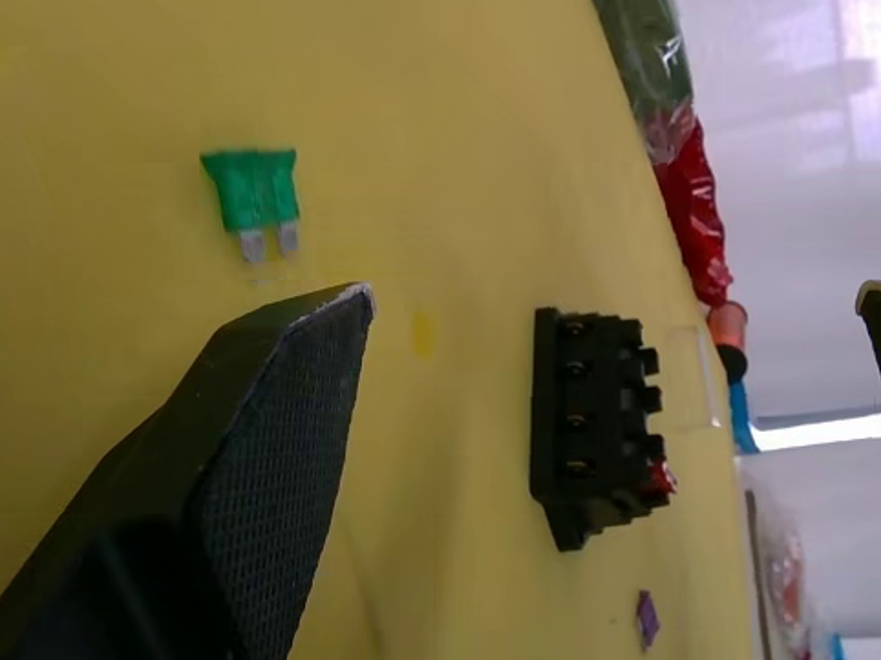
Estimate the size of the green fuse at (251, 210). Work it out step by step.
True size ≈ 1.9 cm
Opposite edges: (248, 150), (255, 261)
Size in the image = sqrt((255 - 248)^2 + (261 - 150)^2) = 111 px
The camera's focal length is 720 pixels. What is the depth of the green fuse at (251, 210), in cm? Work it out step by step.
Depth = focal length * true size / size in the image = 720 * 1.9 / 111 = 12.3 cm
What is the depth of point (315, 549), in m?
0.079
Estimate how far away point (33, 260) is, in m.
0.083
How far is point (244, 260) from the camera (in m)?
0.115
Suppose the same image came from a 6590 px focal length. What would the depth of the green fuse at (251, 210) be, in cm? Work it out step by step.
Depth = focal length * true size / size in the image = 6590 * 1.9 / 111 = 112.8 cm
